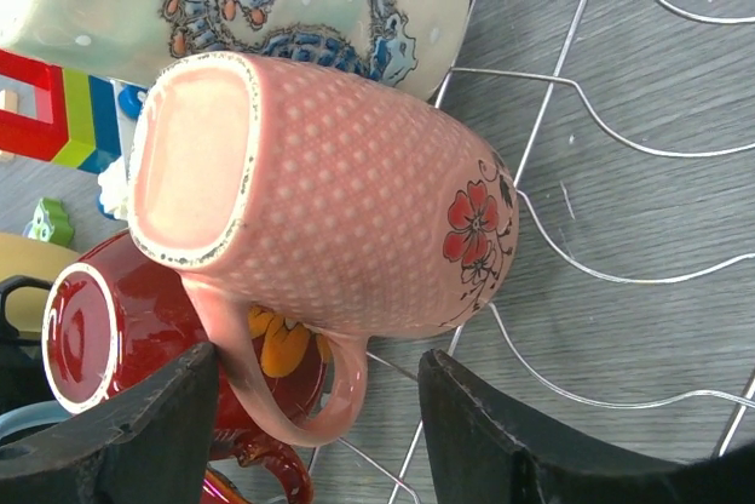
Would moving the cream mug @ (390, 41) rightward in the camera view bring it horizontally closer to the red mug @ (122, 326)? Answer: no
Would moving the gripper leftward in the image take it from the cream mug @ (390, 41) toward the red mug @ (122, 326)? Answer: yes
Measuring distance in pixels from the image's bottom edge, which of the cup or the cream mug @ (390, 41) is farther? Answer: the cream mug
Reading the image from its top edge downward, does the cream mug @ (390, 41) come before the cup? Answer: yes
